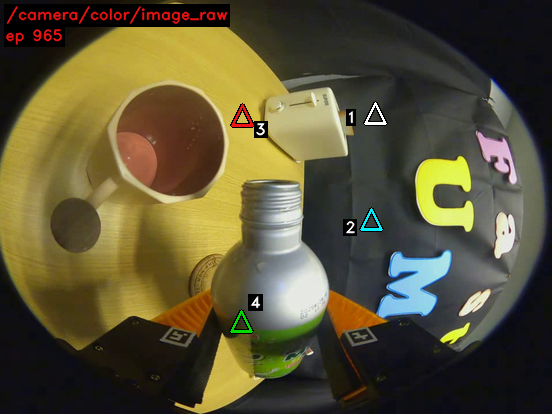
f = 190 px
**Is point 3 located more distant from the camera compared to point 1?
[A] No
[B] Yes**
A

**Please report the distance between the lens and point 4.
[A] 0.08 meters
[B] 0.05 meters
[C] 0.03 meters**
A

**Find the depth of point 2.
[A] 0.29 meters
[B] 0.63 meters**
B

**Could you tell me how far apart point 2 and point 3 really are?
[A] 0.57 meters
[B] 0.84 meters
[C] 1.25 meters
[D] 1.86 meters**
A

